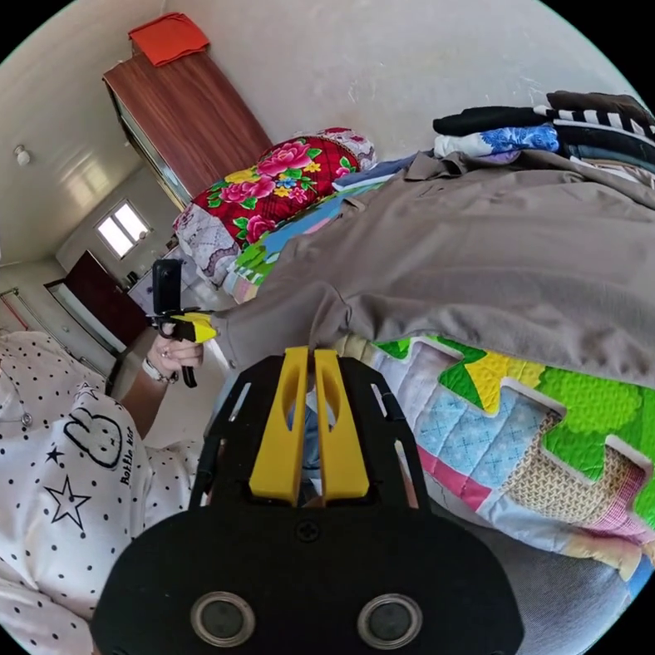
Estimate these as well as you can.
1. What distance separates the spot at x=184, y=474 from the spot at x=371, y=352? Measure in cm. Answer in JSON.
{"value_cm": 41.4}
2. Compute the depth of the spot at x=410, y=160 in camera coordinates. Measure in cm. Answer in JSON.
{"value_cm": 85.8}
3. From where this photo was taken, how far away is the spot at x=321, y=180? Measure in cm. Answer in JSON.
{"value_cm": 111.9}
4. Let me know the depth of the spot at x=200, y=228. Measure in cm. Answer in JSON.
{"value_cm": 105.2}
